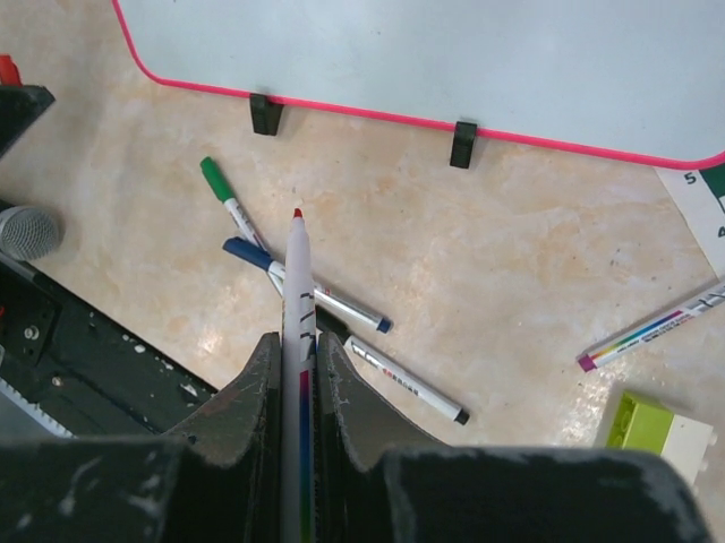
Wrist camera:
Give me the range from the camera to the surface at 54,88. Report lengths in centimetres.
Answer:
44.9 cm.
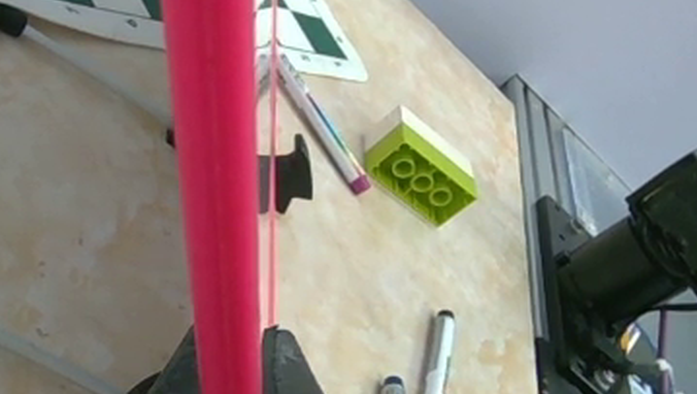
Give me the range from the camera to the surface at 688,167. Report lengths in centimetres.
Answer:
53.6 cm.
